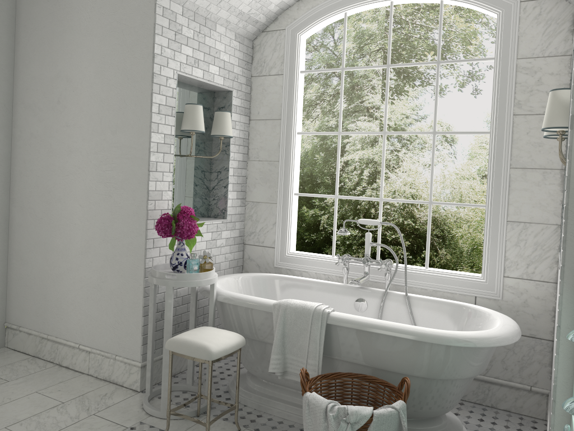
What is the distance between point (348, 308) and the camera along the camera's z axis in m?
3.67

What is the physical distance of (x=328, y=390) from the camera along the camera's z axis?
2692mm

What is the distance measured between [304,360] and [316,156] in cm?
709

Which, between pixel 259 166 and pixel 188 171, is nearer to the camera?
pixel 188 171

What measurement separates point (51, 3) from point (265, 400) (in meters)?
3.38

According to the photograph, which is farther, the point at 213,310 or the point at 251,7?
the point at 251,7

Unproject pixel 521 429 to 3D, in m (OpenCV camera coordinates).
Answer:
(1.50, 1.50, 3.18)

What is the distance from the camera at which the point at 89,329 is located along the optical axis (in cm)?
369

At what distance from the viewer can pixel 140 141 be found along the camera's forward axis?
3.44m

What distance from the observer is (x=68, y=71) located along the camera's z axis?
3804 millimetres

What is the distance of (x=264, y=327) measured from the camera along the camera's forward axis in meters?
3.17

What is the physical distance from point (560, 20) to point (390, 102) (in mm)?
5788

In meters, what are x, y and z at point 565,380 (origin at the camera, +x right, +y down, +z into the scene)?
(1.24, 0.82, 2.21)

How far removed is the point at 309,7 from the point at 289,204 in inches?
65.4

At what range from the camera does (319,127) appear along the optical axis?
9735mm

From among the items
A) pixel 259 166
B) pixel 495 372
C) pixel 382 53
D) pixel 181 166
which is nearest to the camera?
pixel 495 372

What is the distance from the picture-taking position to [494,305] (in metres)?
3.47

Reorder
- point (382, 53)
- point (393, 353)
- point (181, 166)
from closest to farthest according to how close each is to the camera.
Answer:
point (393, 353) < point (181, 166) < point (382, 53)

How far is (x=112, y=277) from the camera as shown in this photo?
358 centimetres

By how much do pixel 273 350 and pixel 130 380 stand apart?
1.24 metres

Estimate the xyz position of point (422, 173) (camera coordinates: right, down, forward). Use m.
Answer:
(2.40, -0.38, 8.76)

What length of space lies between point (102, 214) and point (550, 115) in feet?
9.70

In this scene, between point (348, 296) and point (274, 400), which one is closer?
point (274, 400)
